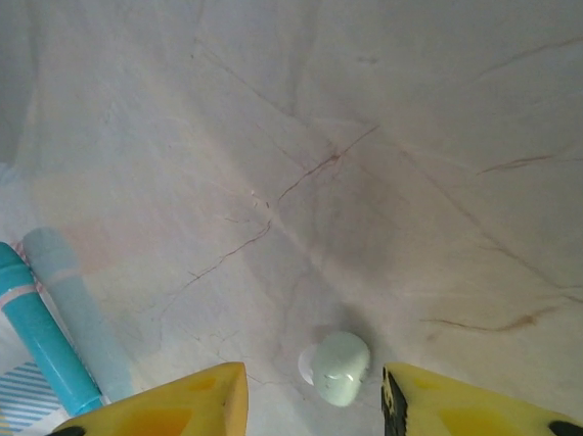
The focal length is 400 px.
Could you estimate how far the pale green earbud at column 335, row 367 is from the fingertips of the gripper? Answer: roughly 1.3 centimeters
